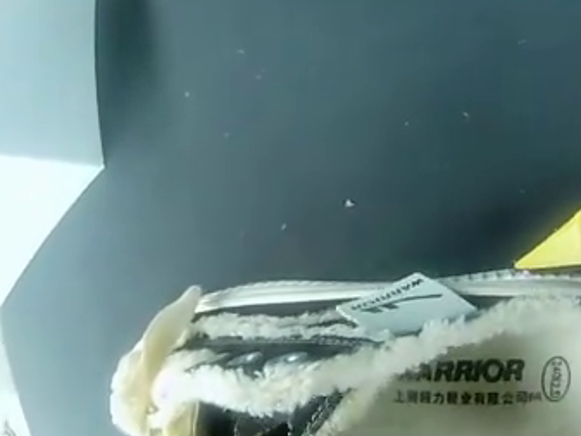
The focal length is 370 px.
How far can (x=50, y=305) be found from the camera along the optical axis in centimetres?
30.9

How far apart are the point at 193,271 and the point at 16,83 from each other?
0.226 m

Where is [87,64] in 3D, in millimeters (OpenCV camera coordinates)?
(-199, -166, 303)

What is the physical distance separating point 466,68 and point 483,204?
0.066 meters

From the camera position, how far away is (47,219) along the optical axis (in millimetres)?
289

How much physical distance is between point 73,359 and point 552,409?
365 mm

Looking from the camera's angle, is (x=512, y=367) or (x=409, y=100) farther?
(x=409, y=100)

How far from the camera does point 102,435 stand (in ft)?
0.850

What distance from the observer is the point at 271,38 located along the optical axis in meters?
0.201

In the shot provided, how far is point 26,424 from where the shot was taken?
0.371 metres

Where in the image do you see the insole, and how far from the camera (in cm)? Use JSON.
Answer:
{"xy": [488, 392], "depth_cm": 10.5}

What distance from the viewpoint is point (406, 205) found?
0.157m

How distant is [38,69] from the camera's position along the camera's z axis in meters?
0.248

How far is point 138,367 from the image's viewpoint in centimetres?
13.2

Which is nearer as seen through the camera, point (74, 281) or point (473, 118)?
point (473, 118)

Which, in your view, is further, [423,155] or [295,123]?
[295,123]

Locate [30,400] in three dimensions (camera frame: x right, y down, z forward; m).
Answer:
(-0.357, 0.222, 0.352)

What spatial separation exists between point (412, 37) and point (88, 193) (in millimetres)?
266
